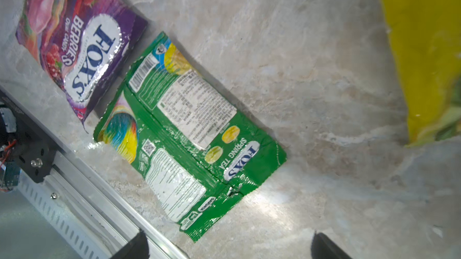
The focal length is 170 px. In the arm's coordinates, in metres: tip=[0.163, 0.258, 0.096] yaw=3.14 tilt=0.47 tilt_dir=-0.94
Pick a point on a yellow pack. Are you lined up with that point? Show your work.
Yellow pack: at (436, 78)
Where the gripper would land: (252, 192)
Error right in the picture ≈ 0.114 m
Error up in the picture ≈ 0.085 m
Picture right, in the arm's axes = (cos(yaw), sin(yaw)) = (cos(3.14), sin(3.14)) = (-1.000, 0.002)
Picture up, in the arm's axes = (-sin(yaw), cos(yaw)) = (-0.002, -1.000)
Move = error right * picture right + error up * picture up = 0.114 * (-1.000, 0.002) + 0.085 * (-0.002, -1.000) = (-0.114, -0.085) m
Goal = tip + move = (0.163, 0.258) + (-0.114, -0.085) = (0.049, 0.173) m
Length of the move = sqrt((-0.114)^2 + (-0.085)^2) = 0.142 m
Lined up (within 0.02 m)? 0.142 >= 0.02, so no
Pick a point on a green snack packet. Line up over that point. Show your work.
Green snack packet: at (203, 157)
Where the gripper would land: (252, 192)
Error right in the picture ≈ -0.041 m
Error up in the picture ≈ 0.033 m
Picture right, in the arm's axes = (cos(yaw), sin(yaw)) = (cos(3.14), sin(3.14)) = (-1.000, 0.002)
Picture up, in the arm's axes = (-sin(yaw), cos(yaw)) = (-0.002, -1.000)
Move = error right * picture right + error up * picture up = -0.041 * (-1.000, 0.002) + 0.033 * (-0.002, -1.000) = (0.041, -0.033) m
Goal = tip + move = (0.163, 0.258) + (0.041, -0.033) = (0.204, 0.225) m
Length of the move = sqrt(0.041^2 + (-0.033)^2) = 0.053 m
Lined up before moving (within 0.02 m)? 0.053 >= 0.02, so no
